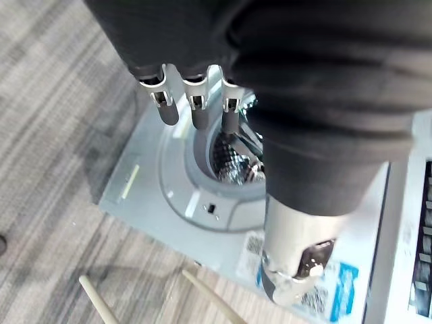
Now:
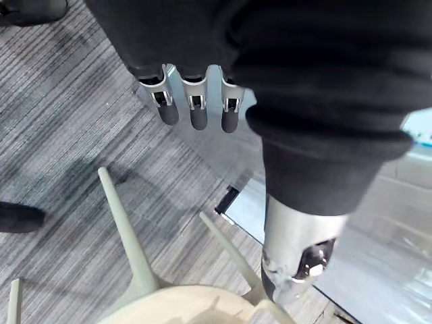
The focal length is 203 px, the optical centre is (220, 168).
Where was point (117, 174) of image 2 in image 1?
[97, 274]
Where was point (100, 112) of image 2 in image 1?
[70, 232]
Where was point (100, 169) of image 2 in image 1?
[80, 277]
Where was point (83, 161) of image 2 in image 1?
[64, 279]
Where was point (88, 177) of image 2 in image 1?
[71, 290]
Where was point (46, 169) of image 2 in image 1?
[33, 300]
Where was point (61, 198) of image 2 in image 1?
[52, 317]
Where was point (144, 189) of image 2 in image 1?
[124, 276]
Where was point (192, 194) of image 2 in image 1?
[170, 259]
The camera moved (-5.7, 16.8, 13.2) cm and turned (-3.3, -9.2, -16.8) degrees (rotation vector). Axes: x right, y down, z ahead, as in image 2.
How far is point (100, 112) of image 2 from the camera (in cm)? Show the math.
Same point in image 1: (70, 232)
Lens distortion: small
With the camera's turn undone = (70, 232) rotated by (3.3, 9.2, 16.8) degrees = (107, 177)
Parallax in y = 177 - 112 = 65 px
Pixels from centre = 177 - 168 = 9 px
Depth = (focal length * move down - pixels from centre * move ahead) / parallax = (203 * 16.8 - 9 * 13.2) / 65 = (3410.4 - 118.8) / 65 = 3291.6 / 65 = 50.6 cm
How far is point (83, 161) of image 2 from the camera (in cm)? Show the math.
Same point in image 1: (64, 279)
Lens distortion: small
With the camera's turn undone = (64, 279) rotated by (3.3, 9.2, 16.8) degrees = (93, 215)
Parallax in y = 215 - 161 = 54 px
Pixels from centre = 215 - 168 = 47 px
Depth = (focal length * move down - pixels from centre * move ahead) / parallax = (203 * 16.8 - 47 * 13.2) / 54 = (3410.4 - 620.4) / 54 = 2790 / 54 = 51.7 cm
